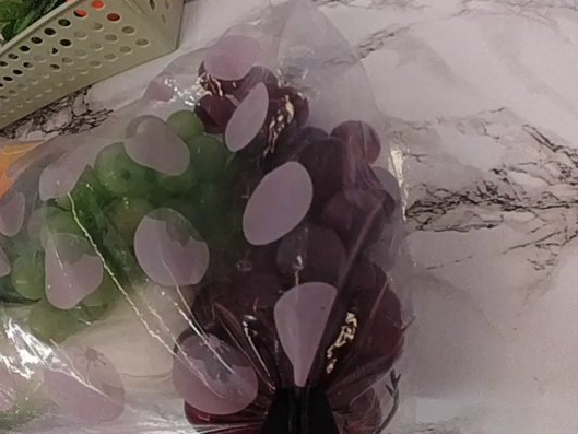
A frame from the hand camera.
- Which vertical edge of the frame is the closest one to the bag at pixel x=101, y=302, left or right?
a) left
b) right
- a) left
- From which side should air be blown at the basket at pixel x=122, y=23 to move it toward the photo's middle, right or left?
a) left
b) right
- a) left
- Which half of the picture would contain the part of the bag at pixel x=101, y=302, left or right, after a flip that keeps the top and bottom edges where they are?
a) left
b) right
- b) right
